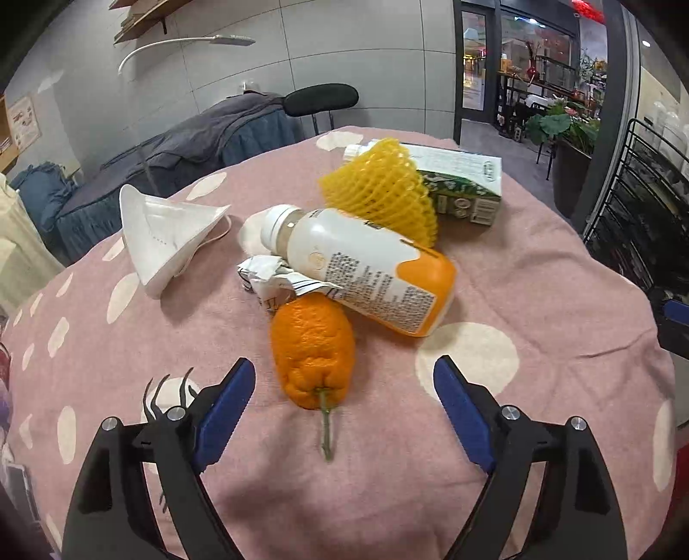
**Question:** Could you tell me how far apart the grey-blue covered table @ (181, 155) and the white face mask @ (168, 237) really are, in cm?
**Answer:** Roughly 53.7 centimetres in a straight line.

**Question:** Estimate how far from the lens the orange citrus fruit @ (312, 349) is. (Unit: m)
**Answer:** Looks like 0.129 metres.

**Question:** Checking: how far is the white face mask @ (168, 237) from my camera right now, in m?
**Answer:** The camera is 0.220 metres from the white face mask @ (168, 237).

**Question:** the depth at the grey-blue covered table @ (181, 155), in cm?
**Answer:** It's 55.6 centimetres away.

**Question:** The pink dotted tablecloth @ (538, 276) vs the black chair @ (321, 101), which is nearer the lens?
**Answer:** Looks like the pink dotted tablecloth.

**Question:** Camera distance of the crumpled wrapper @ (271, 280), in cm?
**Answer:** Around 15.1 centimetres.

